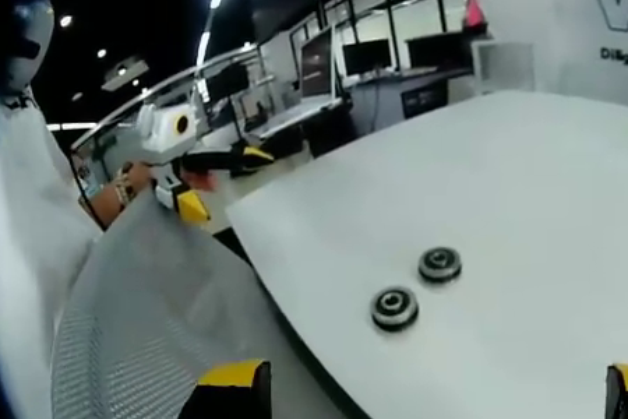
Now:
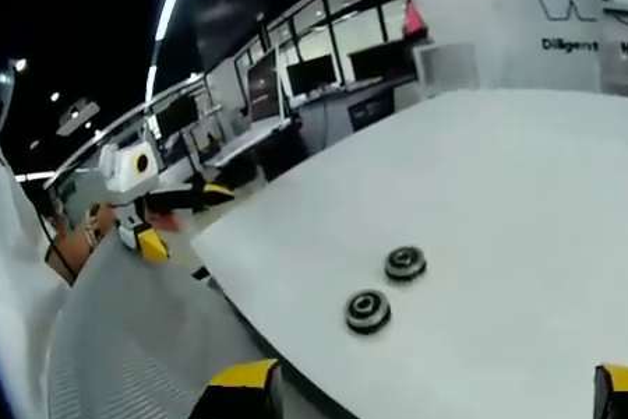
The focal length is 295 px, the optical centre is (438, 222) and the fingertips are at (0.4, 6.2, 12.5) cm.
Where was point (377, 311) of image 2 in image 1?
[404, 310]
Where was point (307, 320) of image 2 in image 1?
[333, 308]
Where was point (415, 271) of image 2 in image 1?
[449, 274]
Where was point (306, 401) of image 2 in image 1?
[315, 381]
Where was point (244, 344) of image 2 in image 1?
[268, 319]
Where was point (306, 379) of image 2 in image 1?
[318, 362]
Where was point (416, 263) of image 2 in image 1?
[451, 265]
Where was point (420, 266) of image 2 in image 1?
[455, 269]
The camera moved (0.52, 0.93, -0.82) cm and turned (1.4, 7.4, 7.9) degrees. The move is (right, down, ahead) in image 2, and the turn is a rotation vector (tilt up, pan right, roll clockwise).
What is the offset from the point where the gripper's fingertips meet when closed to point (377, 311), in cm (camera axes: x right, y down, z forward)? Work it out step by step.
Match in image 1: (404, 310)
Lens distortion: too large to triangulate
Depth by eye ≈ 24.7 cm
Right of the camera ≈ -5.4 cm
Down from the camera ≈ 7.9 cm
From the fingertips = (right, down, depth) - fingertips = (-5.4, 7.9, 24.7) - (0.4, 6.2, 12.5) = (-5.8, 1.7, 12.2) cm
Between the fingers? no
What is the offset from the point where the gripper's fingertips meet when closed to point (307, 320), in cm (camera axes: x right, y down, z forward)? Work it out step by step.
Match in image 1: (333, 308)
Lens distortion: too large to triangulate
Depth by eye ≈ 27.1 cm
Right of the camera ≈ -13.5 cm
Down from the camera ≈ 10.1 cm
From the fingertips = (right, down, depth) - fingertips = (-13.5, 10.1, 27.1) - (0.4, 6.2, 12.5) = (-13.9, 3.9, 14.6) cm
Between the fingers? no
